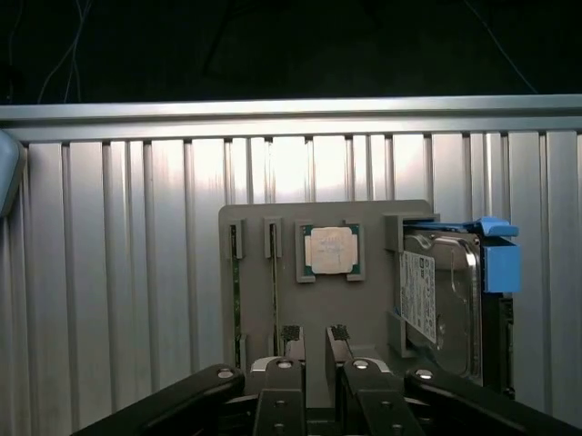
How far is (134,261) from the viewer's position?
349mm

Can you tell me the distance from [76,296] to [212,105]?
0.229 m

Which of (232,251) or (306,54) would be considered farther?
(306,54)

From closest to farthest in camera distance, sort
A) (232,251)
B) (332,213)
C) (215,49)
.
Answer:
(232,251)
(332,213)
(215,49)

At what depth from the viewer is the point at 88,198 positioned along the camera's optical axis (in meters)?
0.348

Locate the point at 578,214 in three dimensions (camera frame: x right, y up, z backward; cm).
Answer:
(29.5, 0.8, -36.1)

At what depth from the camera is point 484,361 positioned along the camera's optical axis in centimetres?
20.3

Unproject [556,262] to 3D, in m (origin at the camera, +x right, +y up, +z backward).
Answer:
(0.272, -0.040, -0.360)

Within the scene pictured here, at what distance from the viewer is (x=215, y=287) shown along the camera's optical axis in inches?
13.75

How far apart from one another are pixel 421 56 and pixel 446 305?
1152 millimetres

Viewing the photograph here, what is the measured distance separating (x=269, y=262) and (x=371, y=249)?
9.9 cm

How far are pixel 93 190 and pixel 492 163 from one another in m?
0.398

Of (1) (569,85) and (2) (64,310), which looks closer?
(2) (64,310)

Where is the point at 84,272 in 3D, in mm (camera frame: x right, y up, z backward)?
(-201, -49, -347)

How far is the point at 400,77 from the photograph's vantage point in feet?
3.791

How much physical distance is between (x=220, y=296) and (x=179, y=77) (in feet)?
3.195

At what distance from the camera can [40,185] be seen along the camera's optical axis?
34.6cm

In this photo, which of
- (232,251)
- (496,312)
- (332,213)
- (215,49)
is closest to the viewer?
(496,312)

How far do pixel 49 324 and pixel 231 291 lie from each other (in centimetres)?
18.2

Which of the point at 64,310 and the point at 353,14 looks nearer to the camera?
the point at 64,310

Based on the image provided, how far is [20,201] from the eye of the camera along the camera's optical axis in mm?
346

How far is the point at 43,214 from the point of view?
34.6 cm

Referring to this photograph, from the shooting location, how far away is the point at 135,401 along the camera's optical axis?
13.72 inches
